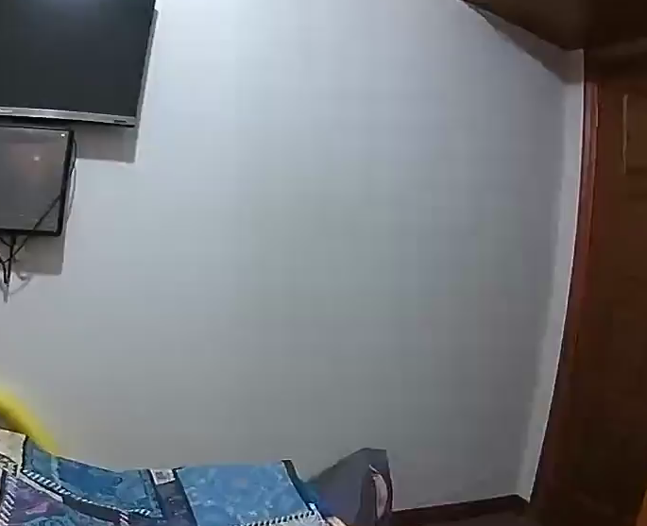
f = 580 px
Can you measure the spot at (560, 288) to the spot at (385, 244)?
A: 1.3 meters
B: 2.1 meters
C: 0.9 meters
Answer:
C
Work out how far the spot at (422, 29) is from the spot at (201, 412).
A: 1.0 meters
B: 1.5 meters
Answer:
B
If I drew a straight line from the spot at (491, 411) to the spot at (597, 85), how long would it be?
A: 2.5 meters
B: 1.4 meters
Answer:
B
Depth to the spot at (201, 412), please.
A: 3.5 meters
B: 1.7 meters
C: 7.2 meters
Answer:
B
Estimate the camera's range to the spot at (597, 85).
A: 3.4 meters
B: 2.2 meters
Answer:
B
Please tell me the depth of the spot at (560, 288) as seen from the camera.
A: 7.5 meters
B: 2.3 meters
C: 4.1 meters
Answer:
B
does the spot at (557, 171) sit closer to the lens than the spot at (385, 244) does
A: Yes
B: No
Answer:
B
